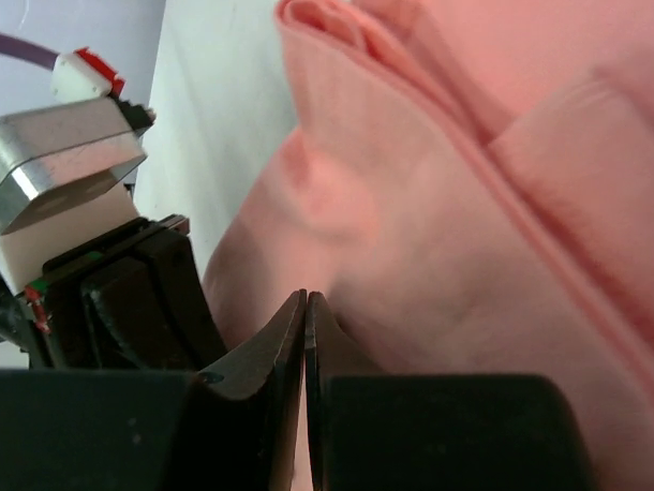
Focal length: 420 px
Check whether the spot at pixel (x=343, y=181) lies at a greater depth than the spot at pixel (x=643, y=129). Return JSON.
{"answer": true}
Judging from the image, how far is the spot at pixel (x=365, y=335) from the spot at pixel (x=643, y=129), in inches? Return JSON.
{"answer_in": 3.6}
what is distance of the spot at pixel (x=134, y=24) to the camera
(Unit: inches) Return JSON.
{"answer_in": 21.9}
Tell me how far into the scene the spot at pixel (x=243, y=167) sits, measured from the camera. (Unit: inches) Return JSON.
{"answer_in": 10.8}
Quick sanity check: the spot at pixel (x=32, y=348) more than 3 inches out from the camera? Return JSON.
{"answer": true}
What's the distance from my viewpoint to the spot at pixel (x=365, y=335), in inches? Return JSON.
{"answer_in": 5.3}
